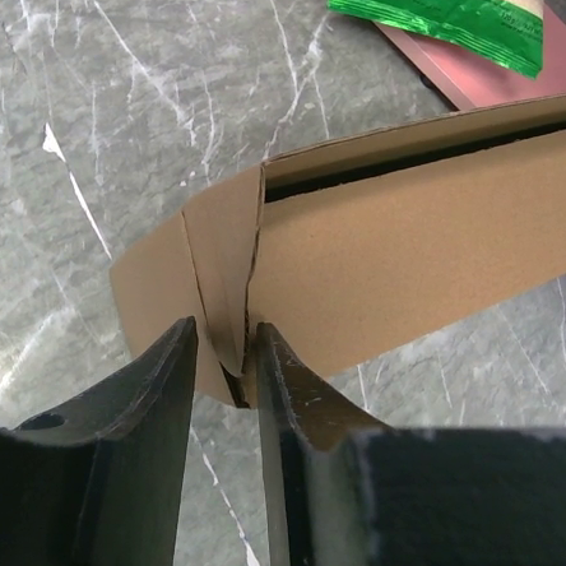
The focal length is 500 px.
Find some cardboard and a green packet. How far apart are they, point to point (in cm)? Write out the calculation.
Cardboard: at (395, 231), depth ≈ 17.4 cm
Green packet: at (483, 8), depth ≈ 38.2 cm
Offset across the image ≈ 23.2 cm
Depth offset = 38.2 - 17.4 = 20.8 cm
Total distance = √(offset across the image² + depth offset²) = √(23.2² + 20.8²) = 31.2 cm
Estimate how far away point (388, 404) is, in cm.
37.3
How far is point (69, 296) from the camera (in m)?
0.312
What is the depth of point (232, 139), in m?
0.377
